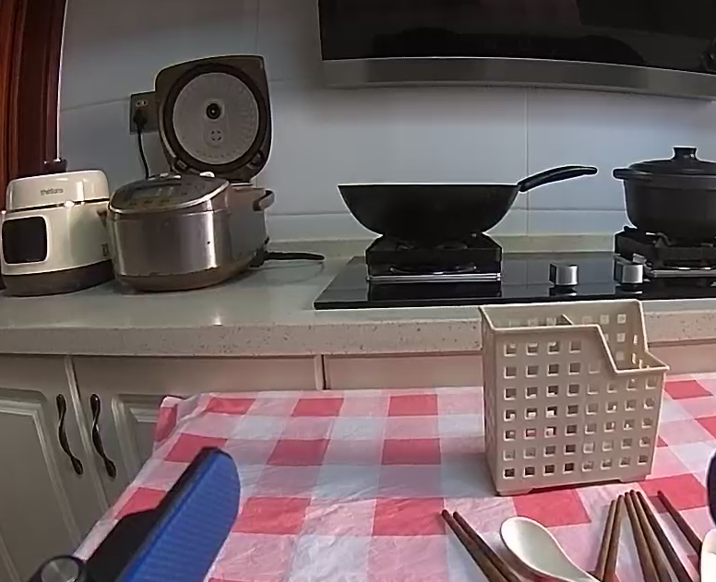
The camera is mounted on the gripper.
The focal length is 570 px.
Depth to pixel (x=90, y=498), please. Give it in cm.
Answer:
approx. 79.7 cm
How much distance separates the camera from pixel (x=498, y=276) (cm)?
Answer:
approx. 86.1 cm
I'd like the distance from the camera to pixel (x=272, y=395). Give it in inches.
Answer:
approx. 27.8 in
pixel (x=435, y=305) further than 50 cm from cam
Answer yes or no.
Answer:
yes
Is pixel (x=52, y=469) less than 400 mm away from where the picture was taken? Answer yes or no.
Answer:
no
